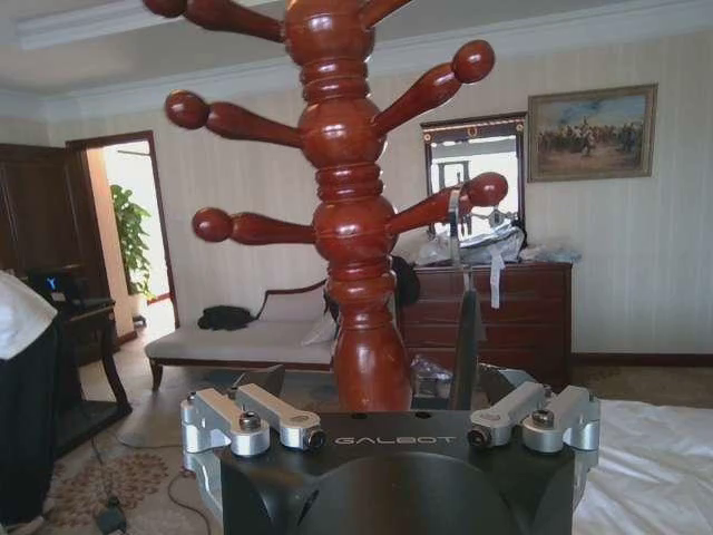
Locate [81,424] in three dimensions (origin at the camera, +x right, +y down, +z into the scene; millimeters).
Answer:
(-1799, 977, 2807)

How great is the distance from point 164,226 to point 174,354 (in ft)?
4.27

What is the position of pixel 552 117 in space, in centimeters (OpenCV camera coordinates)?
(136.7, -110.8, 310.8)

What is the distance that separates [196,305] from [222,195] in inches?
41.79

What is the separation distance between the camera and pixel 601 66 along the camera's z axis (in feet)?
9.83

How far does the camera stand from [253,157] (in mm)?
3696

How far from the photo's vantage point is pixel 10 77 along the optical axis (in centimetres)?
342.8

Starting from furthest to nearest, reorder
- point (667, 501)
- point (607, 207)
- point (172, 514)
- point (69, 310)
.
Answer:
point (607, 207)
point (69, 310)
point (172, 514)
point (667, 501)

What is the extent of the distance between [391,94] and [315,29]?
3.19m

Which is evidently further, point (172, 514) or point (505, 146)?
point (505, 146)

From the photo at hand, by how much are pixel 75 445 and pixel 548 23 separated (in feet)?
13.60

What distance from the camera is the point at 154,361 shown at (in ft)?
11.10

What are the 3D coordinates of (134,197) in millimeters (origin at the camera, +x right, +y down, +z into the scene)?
(-2495, -832, 4815)

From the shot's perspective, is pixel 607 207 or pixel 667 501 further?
pixel 607 207

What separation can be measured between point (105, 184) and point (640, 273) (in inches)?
194.62

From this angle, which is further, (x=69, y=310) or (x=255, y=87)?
(x=255, y=87)

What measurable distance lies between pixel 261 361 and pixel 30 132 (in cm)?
309.0

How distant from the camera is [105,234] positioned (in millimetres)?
4509

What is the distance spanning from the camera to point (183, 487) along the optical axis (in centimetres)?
222.0

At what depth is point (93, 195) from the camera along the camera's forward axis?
4272 mm

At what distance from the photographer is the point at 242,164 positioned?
146.88 inches

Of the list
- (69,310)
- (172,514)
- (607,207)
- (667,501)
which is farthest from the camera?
(607,207)

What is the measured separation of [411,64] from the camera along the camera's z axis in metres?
3.27
